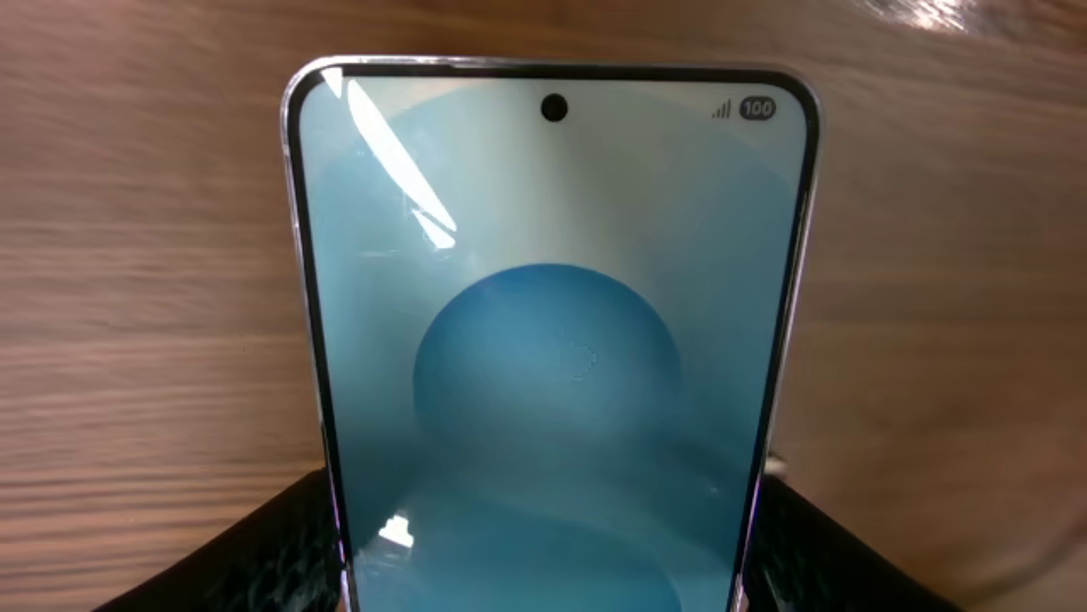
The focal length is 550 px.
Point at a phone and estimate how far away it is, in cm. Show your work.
Position in the image: (552, 206)
Opposite edges: (311, 334), (787, 334)
Span in the image = 787 - 311 = 476 px
Actual span ≈ 6.7 cm
Depth = focal length * actual span / span in the image = 550 * 6.7 / 476 = 7.7 cm
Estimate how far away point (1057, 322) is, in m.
0.18
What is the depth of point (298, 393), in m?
0.13
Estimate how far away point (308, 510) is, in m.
0.08
